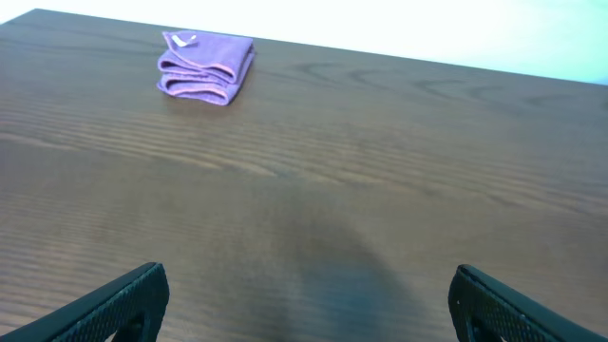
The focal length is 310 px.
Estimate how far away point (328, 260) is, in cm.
27.4
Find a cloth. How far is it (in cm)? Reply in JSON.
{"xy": [206, 66], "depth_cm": 41.3}
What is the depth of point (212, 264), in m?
0.260
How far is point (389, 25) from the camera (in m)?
0.570
